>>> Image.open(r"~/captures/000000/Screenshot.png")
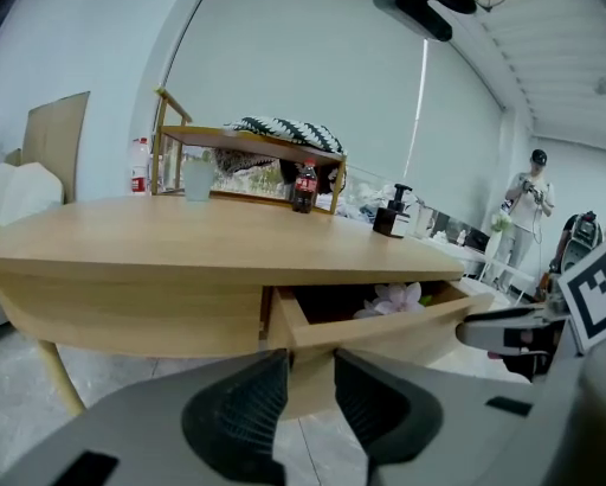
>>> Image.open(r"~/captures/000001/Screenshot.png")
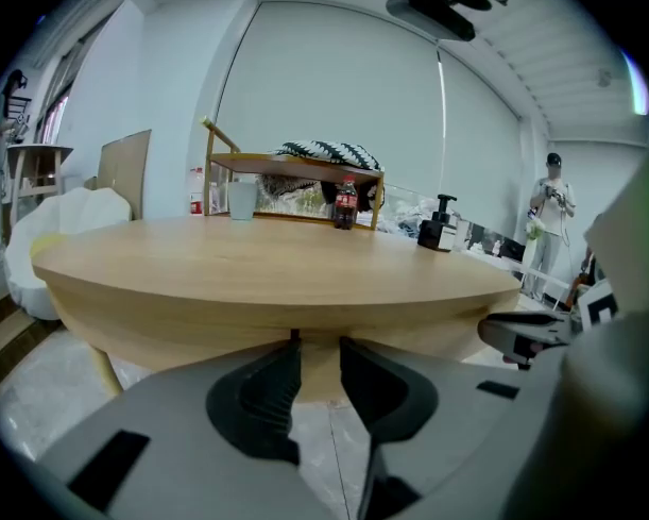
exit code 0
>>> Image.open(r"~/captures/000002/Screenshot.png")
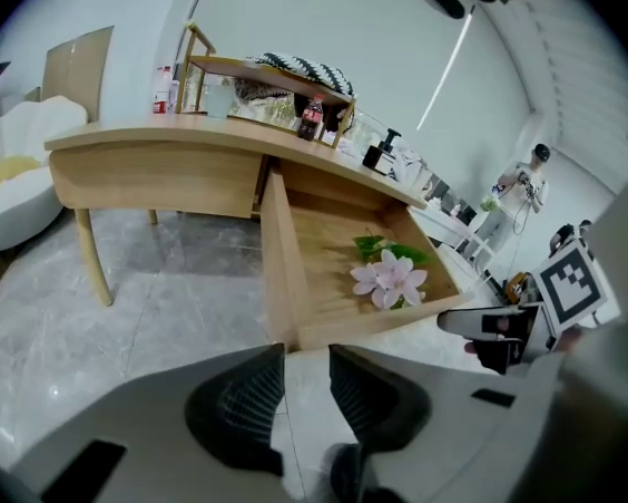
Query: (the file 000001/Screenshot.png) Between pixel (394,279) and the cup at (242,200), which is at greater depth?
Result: My answer is the cup at (242,200).
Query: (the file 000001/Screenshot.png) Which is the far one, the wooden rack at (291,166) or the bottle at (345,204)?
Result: The wooden rack, it's more distant.
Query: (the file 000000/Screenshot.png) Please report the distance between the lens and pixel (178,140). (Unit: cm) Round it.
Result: Approximately 60 centimeters.
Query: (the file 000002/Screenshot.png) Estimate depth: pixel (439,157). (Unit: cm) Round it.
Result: That's 131 centimeters.
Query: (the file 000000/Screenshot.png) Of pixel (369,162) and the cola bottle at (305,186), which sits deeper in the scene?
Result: Pixel (369,162) is further.
